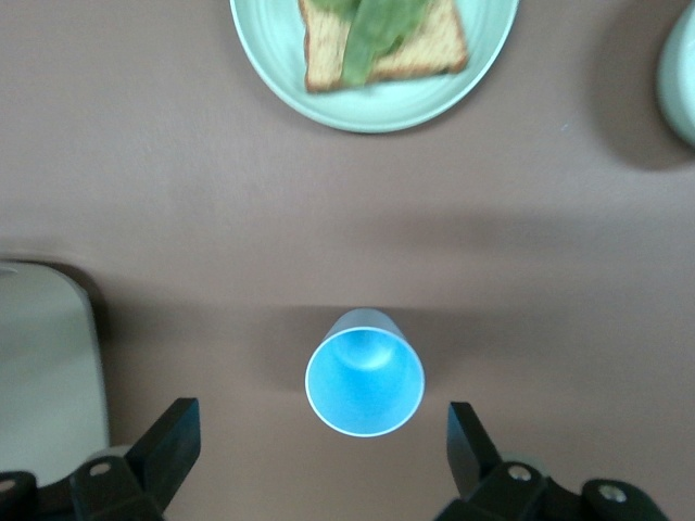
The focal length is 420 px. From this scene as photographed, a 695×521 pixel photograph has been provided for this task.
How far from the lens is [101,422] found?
1.148 ft

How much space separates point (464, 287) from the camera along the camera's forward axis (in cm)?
34.4

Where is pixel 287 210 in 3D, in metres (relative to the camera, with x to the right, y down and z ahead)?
(-0.051, -0.044, 0.338)

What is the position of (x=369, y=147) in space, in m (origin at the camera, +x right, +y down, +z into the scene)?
(0.015, -0.092, 0.328)

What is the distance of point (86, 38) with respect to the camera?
1.049ft

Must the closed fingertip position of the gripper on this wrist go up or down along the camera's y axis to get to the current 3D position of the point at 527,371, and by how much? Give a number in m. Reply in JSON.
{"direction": "down", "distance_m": 0.028}

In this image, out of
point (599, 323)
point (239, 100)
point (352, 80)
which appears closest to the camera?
point (352, 80)

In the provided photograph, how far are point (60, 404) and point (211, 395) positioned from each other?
111mm

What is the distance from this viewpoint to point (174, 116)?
32.8 cm

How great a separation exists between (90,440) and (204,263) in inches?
6.62

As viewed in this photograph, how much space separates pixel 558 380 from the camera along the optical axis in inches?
14.00

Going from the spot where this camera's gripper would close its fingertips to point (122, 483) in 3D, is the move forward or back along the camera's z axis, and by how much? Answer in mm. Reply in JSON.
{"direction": "back", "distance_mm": 65}

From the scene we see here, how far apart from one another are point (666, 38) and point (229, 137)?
0.334 metres

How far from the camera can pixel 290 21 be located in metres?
0.307

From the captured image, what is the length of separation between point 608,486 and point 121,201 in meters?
0.362

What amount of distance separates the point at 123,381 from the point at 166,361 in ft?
0.146

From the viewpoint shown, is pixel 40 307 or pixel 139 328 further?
pixel 139 328

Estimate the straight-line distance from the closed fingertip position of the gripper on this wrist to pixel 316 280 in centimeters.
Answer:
19.1

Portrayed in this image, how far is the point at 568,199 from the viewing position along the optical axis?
330mm

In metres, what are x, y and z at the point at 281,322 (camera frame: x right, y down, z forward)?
(-0.058, 0.049, 0.355)

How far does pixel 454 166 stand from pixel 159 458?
0.282 metres

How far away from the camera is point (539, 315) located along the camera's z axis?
346mm

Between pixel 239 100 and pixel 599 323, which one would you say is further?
pixel 599 323

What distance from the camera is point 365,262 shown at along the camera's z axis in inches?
13.53

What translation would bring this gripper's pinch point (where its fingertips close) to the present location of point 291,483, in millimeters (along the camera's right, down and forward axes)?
(-44, 137, 216)

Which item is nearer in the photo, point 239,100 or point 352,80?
point 352,80

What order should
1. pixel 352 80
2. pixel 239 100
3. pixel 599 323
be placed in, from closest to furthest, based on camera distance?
pixel 352 80 < pixel 239 100 < pixel 599 323
